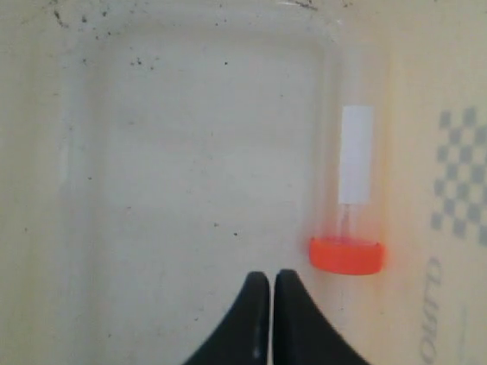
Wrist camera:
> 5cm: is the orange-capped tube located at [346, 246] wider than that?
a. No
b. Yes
a. No
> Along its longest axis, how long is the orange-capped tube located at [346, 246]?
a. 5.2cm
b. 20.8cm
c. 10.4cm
c. 10.4cm
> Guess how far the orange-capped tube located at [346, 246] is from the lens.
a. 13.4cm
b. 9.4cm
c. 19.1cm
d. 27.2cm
c. 19.1cm
